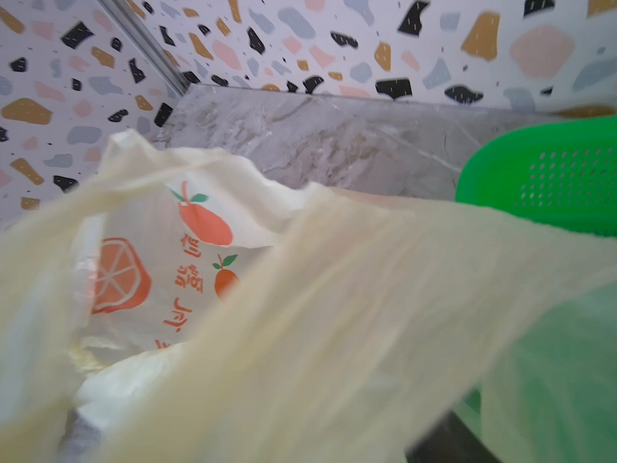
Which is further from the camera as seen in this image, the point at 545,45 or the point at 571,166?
the point at 545,45

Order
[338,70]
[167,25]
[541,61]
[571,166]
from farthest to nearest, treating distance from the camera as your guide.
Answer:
[167,25]
[338,70]
[541,61]
[571,166]

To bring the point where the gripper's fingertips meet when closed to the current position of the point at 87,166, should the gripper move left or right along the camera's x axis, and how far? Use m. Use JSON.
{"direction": "left", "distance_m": 0.471}

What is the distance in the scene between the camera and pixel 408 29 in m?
0.33

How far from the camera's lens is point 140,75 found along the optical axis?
586 mm

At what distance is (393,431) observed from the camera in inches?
2.99

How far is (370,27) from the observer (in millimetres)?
347

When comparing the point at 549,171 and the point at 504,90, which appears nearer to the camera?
the point at 549,171

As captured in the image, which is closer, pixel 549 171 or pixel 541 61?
pixel 549 171

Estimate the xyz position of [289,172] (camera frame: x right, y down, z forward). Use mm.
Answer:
(-31, -89, 417)

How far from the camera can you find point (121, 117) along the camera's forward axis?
1.901ft

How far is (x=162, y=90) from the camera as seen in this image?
634mm

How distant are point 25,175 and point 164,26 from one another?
0.37 m

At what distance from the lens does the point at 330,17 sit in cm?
36.0

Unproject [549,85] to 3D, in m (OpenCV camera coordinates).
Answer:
(0.293, -0.165, 0.310)

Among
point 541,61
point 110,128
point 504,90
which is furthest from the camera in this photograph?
point 110,128

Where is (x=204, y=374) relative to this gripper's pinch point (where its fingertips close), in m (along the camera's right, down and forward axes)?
(-0.040, 0.002, 0.006)

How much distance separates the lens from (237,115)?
0.52m

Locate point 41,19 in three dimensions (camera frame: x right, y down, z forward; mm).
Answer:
(-458, -341, 446)

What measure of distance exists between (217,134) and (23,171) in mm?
353

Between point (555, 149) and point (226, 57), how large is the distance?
0.54 m

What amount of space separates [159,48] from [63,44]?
6.57 inches

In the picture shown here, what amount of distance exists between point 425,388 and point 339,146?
0.36 meters

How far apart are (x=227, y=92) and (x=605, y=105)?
60.3cm

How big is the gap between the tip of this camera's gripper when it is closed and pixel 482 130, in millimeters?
376

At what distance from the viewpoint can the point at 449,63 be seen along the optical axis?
341 millimetres
